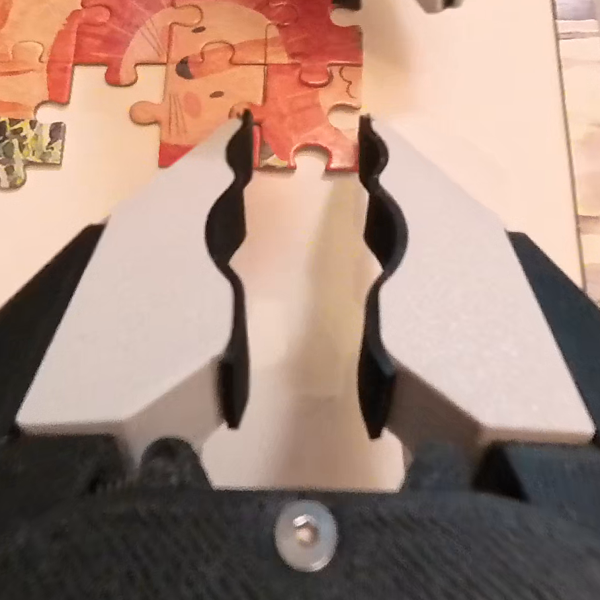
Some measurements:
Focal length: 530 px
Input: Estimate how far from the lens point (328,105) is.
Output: 15.6 centimetres
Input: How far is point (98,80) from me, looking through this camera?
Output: 16.0 centimetres
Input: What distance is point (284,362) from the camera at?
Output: 15.7 centimetres
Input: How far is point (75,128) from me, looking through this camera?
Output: 16.1 centimetres
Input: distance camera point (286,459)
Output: 15.7 centimetres
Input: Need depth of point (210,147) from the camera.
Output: 11.0 centimetres
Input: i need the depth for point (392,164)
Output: 10.5 centimetres
